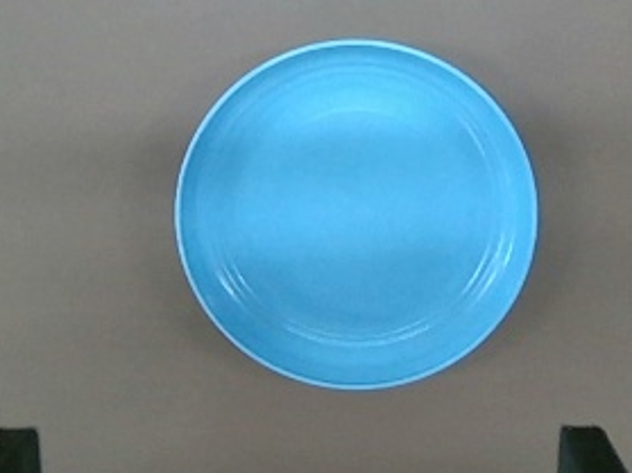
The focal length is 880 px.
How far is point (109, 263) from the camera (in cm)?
51.0
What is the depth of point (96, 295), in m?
0.514
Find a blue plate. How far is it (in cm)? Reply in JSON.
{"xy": [359, 193], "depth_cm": 50.0}
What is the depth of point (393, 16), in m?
0.487
